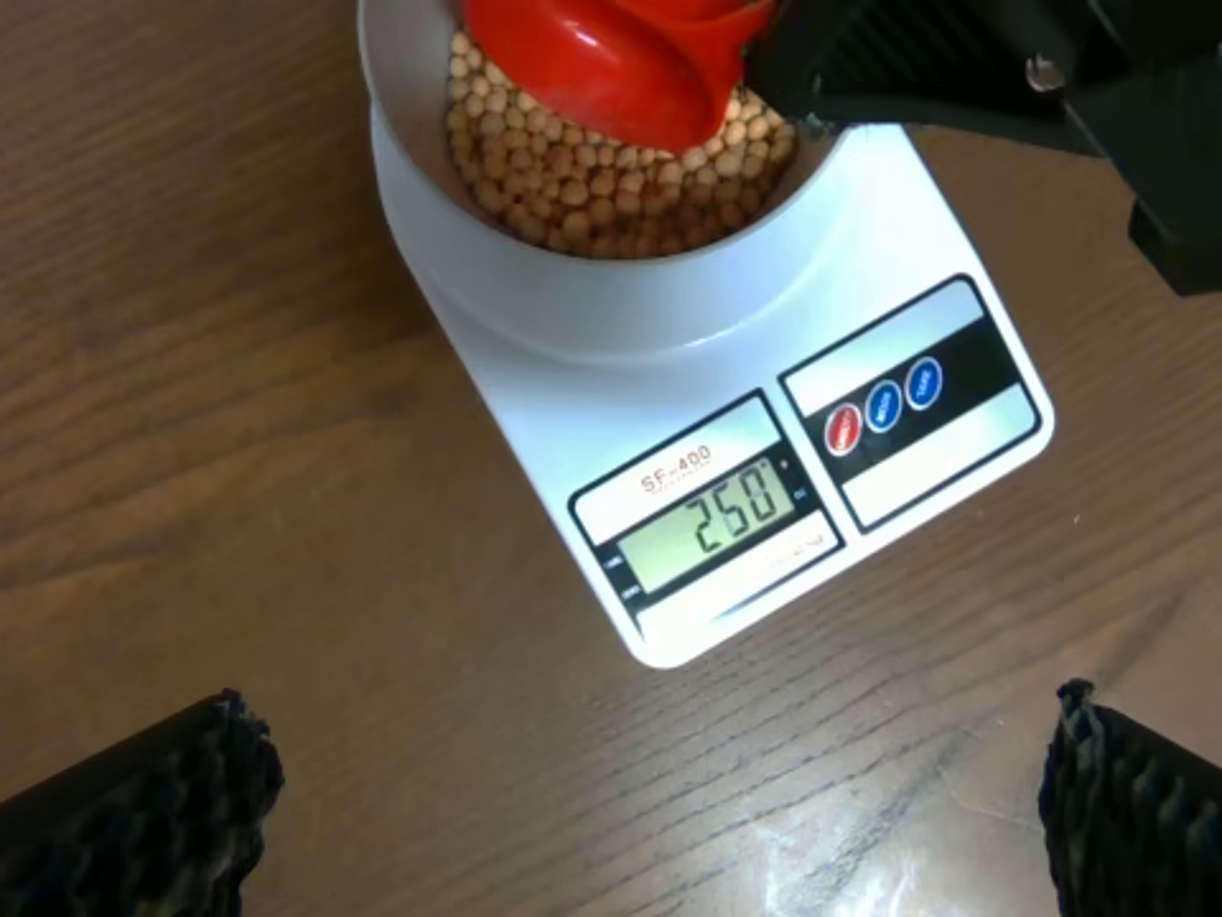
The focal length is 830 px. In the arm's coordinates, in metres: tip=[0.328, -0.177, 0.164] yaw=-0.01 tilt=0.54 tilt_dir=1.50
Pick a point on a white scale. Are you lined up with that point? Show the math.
White scale: at (709, 406)
Going straight down, the gripper lands at: (636, 617)
Offset right in the image ≈ 0.020 m
Offset up in the image ≈ 0.063 m
Image right, in the arm's axes = (cos(yaw), sin(yaw)) = (cos(-0.01), sin(-0.01)) = (1.000, -0.010)
Image up, in the arm's axes = (-sin(yaw), cos(yaw)) = (0.010, 1.000)
Move = offset right × image right + offset up × image up = 0.020 × (1.000, -0.010) + 0.063 × (0.010, 1.000) = (0.021, 0.063) m
New position = tip + move = (0.328, -0.177) + (0.021, 0.063) = (0.349, -0.114) m
Length of the move = √(0.021² + 0.063²) = 0.066 m
Lined up (within 0.02 m)? 0.066 ≥ 0.02, so no
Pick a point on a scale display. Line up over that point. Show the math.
Scale display: at (729, 520)
Going straight down, the gripper lands at: (636, 617)
Offset right in the image ≈ 0.027 m
Offset up in the image ≈ 0.029 m
Image right, in the arm's axes = (cos(yaw), sin(yaw)) = (cos(-0.01), sin(-0.01)) = (1.000, -0.010)
Image up, in the arm's axes = (-sin(yaw), cos(yaw)) = (0.010, 1.000)
Move = offset right × image right + offset up × image up = 0.027 × (1.000, -0.010) + 0.029 × (0.010, 1.000) = (0.027, 0.029) m
New position = tip + move = (0.328, -0.177) + (0.027, 0.029) = (0.355, -0.148) m
Length of the move = √(0.027² + 0.029²) = 0.040 m
Lined up before moving (within 0.02 m)? 0.040 ≥ 0.02, so no
